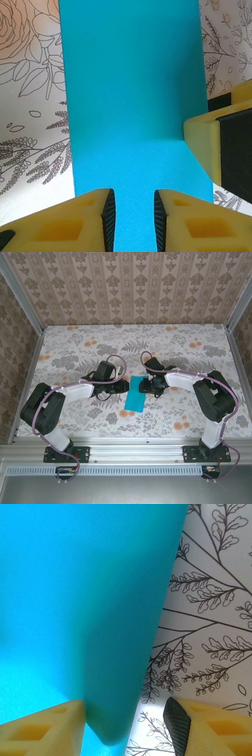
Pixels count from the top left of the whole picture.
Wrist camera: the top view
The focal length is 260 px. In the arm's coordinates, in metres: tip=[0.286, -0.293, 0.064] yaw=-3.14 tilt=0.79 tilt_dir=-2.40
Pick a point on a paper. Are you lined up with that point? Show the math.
Paper: pixel (127, 65)
Spot straight below the gripper: (77, 177)
Offset right in the image ~ 0.029 m
Offset up in the image ~ 0.060 m
Image right, in the arm's axes = (cos(yaw), sin(yaw)) = (cos(-3.14), sin(-3.14)) = (-1.000, -0.002)
Image up, in the arm's axes = (-sin(yaw), cos(yaw)) = (0.002, -1.000)
Move = offset right * image right + offset up * image up = 0.029 * (-1.000, -0.002) + 0.060 * (0.002, -1.000) = (-0.029, -0.060) m
Target = tip + move = (0.286, -0.293) + (-0.029, -0.060) = (0.257, -0.353) m
Distance to move = sqrt((-0.029)**2 + (-0.060)**2) = 0.067 m
Lined up (within 0.02 m)? 0.067 >= 0.02, so no
